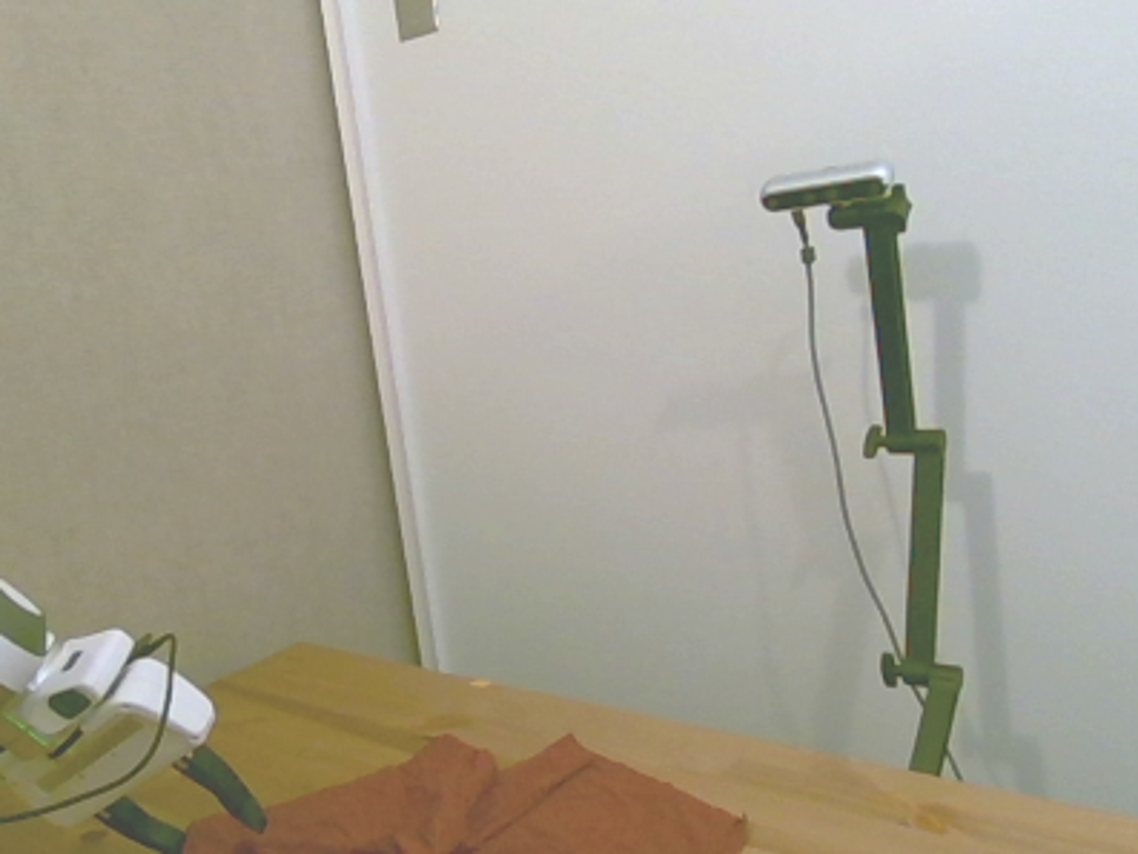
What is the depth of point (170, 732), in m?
0.85
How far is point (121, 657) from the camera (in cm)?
84.5
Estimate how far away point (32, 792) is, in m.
0.92
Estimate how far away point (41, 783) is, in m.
0.92
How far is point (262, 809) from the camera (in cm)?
92.3
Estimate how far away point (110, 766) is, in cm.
88.6
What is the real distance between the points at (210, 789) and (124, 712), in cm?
9.7
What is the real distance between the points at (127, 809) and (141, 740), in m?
0.11
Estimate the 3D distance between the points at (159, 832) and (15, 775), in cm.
12.4
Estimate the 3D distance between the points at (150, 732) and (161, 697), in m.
0.03
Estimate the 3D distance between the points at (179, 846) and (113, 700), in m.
0.19
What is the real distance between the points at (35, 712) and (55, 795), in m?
0.12
